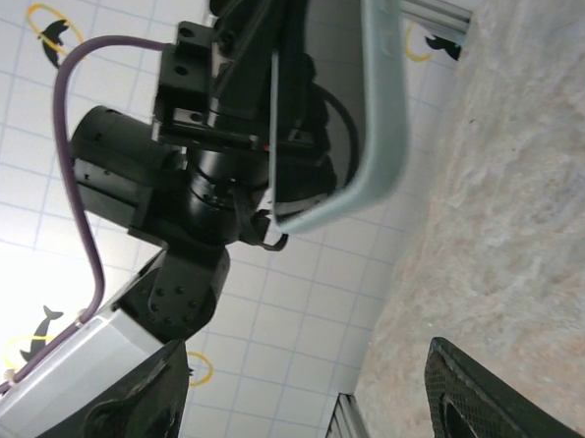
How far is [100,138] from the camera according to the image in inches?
9.66

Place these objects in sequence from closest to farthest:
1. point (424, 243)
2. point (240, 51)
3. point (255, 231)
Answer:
point (240, 51) → point (255, 231) → point (424, 243)

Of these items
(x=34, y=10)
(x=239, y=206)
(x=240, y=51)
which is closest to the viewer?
(x=240, y=51)

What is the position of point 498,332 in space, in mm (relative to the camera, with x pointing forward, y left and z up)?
(363, -198, -109)

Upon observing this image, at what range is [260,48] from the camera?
0.530 feet

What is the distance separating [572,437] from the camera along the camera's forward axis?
53 millimetres

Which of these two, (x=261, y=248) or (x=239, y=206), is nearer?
(x=239, y=206)

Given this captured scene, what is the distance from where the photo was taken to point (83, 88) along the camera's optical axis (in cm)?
66.4

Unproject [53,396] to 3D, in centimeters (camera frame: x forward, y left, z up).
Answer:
(27.8, 17.3, -12.8)

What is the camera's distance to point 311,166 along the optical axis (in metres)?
0.118

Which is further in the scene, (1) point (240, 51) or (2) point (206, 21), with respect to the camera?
(2) point (206, 21)

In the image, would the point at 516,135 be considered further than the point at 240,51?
Yes

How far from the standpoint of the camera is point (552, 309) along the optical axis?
1.012 ft

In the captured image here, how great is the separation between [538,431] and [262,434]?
0.800 m

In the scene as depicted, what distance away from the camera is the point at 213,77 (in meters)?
0.180

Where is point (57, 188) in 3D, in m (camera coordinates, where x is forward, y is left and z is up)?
(0.676, 0.412, 0.054)

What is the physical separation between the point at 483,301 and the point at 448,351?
0.364 m

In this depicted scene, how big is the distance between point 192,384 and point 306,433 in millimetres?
244

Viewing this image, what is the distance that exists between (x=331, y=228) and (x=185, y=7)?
0.467 meters

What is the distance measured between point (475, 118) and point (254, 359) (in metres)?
0.561

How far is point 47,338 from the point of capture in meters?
0.700

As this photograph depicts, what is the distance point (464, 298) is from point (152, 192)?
0.356 meters

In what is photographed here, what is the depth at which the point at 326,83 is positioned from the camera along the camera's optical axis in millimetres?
113
